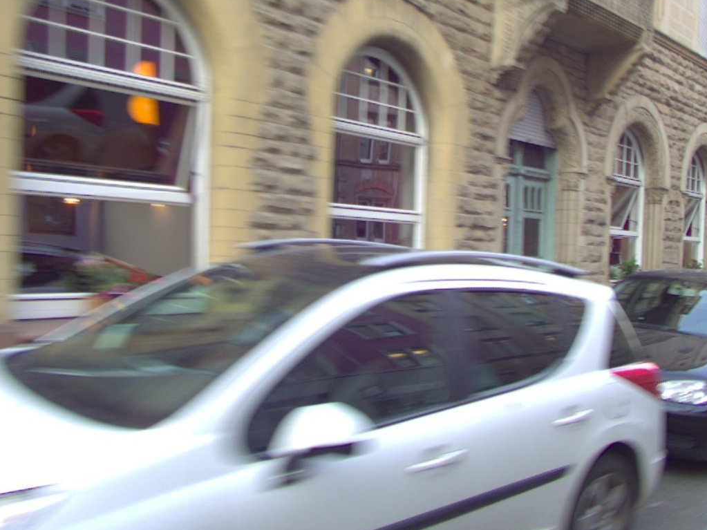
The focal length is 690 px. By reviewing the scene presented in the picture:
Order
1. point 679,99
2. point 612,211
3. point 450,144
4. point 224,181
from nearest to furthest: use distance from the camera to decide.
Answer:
point 224,181
point 450,144
point 612,211
point 679,99

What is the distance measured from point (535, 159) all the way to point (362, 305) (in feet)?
30.1

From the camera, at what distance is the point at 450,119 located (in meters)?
8.59

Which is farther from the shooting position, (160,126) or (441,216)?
(441,216)

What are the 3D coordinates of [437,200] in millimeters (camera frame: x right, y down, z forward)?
(1044, -779, 8676)

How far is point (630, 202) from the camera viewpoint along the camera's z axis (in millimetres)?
13771

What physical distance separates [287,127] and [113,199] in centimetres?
184

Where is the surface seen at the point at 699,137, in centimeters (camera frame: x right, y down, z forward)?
(704, -251, 1438)

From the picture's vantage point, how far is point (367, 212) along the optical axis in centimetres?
813

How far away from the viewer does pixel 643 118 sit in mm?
12639

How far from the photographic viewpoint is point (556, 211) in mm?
11194

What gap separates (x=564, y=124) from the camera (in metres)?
10.7

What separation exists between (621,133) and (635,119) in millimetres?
579

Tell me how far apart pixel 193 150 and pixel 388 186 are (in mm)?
2975

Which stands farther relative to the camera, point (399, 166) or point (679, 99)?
point (679, 99)

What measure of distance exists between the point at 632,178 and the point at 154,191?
9.85 meters

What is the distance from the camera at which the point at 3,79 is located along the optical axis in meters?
4.93

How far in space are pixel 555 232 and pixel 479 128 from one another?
2956 millimetres

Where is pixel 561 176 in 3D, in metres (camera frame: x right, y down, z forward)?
(3.30, -1.36, 11.11)

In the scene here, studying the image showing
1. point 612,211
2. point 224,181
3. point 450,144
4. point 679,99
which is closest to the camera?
point 224,181

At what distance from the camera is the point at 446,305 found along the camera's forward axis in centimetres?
288

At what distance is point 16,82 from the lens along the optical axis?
503cm

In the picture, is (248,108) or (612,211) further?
(612,211)
